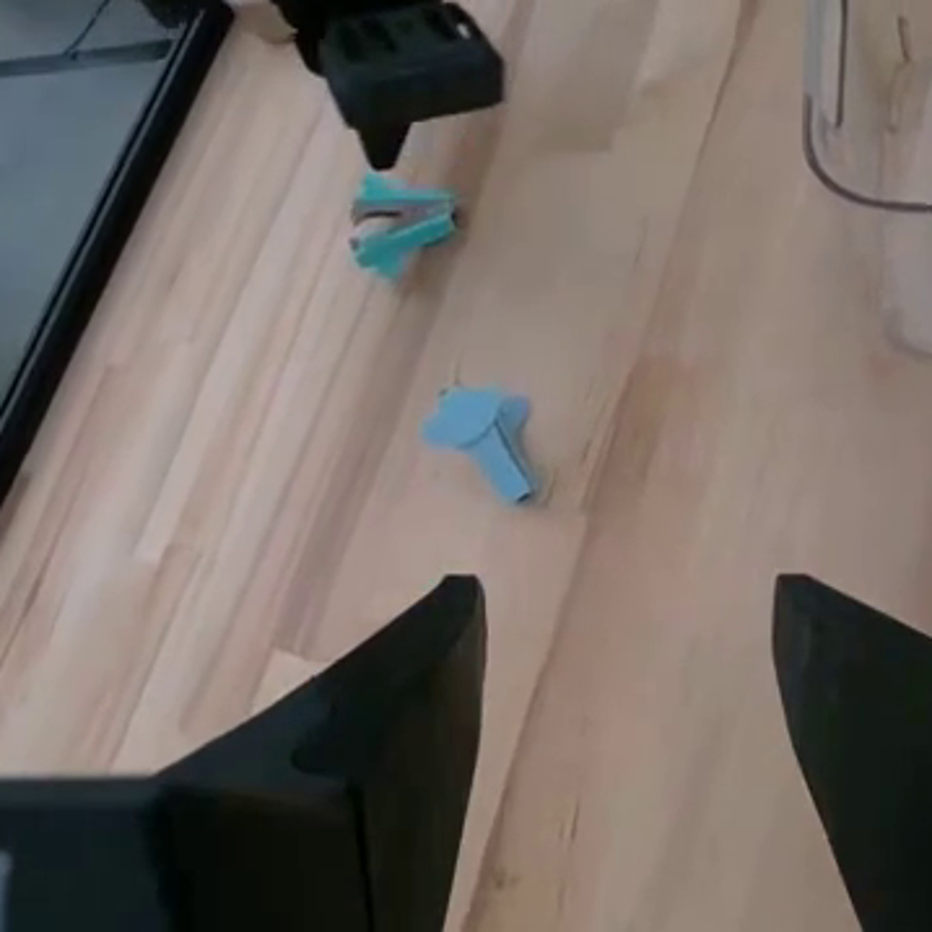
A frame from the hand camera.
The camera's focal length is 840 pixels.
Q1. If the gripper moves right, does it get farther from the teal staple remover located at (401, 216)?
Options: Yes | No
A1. Yes

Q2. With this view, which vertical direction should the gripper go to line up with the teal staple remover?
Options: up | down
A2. up

